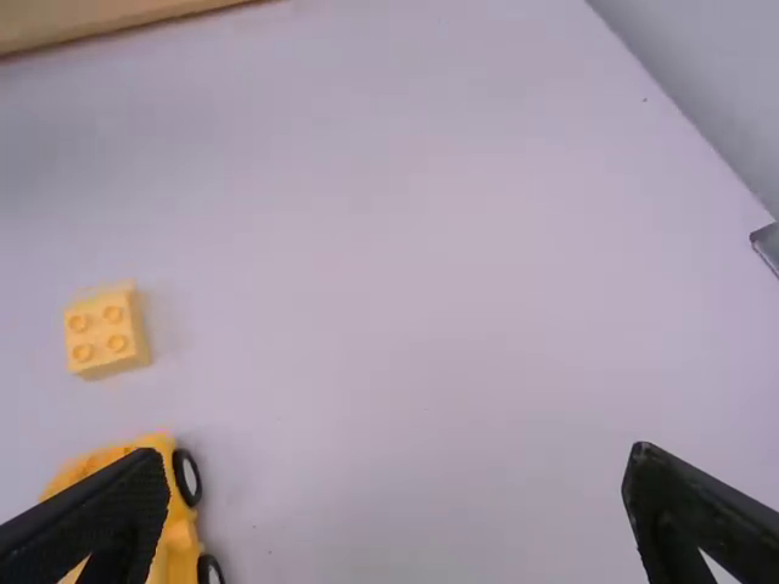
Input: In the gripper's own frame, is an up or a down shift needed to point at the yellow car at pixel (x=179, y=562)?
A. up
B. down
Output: B
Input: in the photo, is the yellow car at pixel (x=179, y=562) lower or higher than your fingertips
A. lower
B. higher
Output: A
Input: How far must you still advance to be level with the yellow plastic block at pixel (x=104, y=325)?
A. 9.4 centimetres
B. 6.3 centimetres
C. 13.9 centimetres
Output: C
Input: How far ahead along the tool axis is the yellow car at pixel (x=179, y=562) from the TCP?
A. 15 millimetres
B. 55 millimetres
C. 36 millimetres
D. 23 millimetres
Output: B
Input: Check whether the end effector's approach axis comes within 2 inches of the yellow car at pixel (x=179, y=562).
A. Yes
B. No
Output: B
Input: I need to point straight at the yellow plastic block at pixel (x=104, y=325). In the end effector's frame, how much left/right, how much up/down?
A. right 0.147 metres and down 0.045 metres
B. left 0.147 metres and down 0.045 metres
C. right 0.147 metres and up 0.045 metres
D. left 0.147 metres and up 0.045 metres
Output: B
